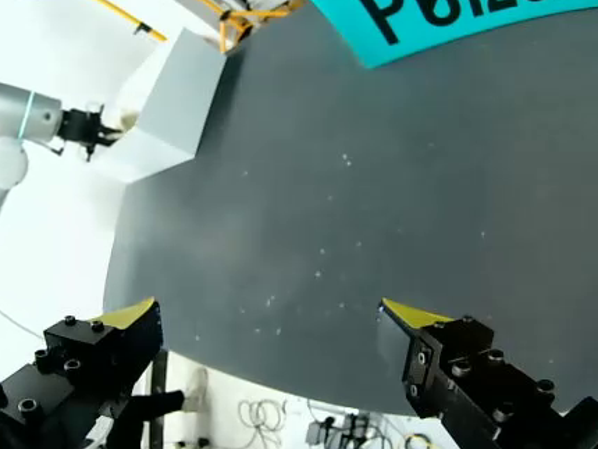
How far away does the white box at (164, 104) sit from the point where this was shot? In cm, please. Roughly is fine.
Roughly 49 cm.
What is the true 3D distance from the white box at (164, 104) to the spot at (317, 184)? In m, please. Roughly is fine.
It's about 0.36 m.
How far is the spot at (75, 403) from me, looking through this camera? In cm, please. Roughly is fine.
Approximately 5 cm.
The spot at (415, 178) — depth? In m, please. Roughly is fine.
It's roughly 0.27 m from the lens.
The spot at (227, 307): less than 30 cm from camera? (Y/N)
N
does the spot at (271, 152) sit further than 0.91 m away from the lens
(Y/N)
N
